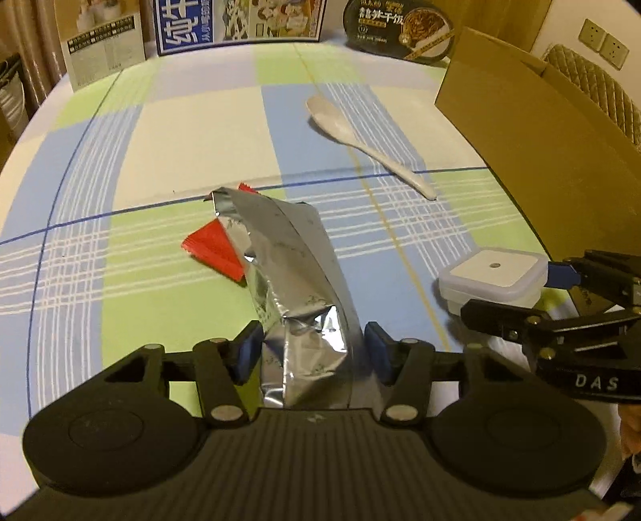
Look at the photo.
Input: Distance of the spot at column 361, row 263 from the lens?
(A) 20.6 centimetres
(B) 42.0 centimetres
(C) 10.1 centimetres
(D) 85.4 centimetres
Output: A
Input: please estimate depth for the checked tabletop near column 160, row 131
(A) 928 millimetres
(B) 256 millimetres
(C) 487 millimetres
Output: B
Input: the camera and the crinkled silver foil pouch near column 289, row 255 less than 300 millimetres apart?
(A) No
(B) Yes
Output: B
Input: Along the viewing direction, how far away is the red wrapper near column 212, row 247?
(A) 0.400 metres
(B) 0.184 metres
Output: B
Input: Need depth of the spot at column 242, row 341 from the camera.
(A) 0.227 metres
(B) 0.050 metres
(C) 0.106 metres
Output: C
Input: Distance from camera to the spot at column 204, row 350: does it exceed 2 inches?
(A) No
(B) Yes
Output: B
